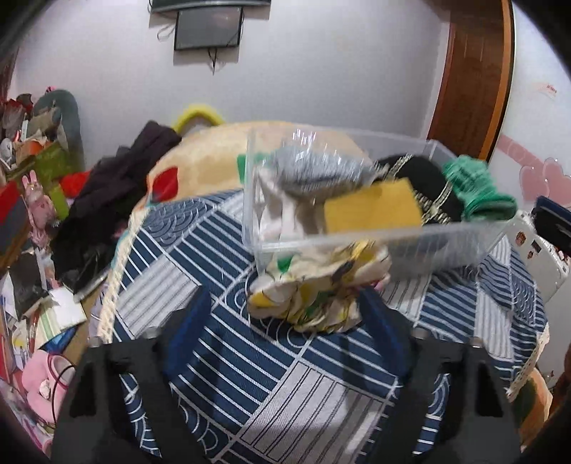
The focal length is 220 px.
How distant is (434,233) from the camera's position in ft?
0.400

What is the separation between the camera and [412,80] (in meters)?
1.411

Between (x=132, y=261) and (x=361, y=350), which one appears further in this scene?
(x=132, y=261)

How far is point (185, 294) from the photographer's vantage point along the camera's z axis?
15.8cm

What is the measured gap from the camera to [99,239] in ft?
1.442

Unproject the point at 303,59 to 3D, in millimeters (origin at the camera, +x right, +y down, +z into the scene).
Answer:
(116, -1157, 1157)

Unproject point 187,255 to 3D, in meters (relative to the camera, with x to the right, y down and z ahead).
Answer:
(-0.088, 0.023, 0.183)

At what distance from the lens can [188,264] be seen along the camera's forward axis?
17.7 cm

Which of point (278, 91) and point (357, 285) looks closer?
point (357, 285)

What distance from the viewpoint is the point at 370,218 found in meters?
0.132

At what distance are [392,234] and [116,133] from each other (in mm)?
1670

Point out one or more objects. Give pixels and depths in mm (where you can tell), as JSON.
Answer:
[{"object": "crumpled yellow-patterned cloth", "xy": [314, 296], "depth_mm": 127}, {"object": "clear plastic bin", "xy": [460, 236]}, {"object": "yellow sponge", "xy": [371, 207], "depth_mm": 135}]

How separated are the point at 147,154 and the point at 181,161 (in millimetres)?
225

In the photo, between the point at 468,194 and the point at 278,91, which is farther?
the point at 278,91

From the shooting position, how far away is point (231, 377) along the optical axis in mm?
118

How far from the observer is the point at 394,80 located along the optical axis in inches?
54.59

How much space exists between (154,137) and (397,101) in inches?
75.48

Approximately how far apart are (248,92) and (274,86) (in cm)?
18.2
